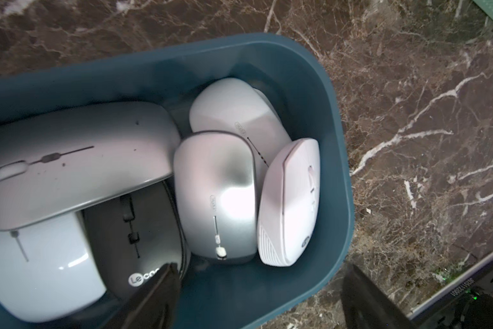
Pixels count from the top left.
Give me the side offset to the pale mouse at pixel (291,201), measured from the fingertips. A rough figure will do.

right: 2 cm

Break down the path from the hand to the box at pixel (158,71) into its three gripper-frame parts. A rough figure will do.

left: 6 cm, up: 7 cm and forward: 6 cm

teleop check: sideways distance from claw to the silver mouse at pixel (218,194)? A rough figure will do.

left: 3 cm

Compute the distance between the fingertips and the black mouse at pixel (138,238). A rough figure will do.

10 cm

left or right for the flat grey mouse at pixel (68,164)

left

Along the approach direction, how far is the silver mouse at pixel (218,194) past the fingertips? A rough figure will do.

6 cm

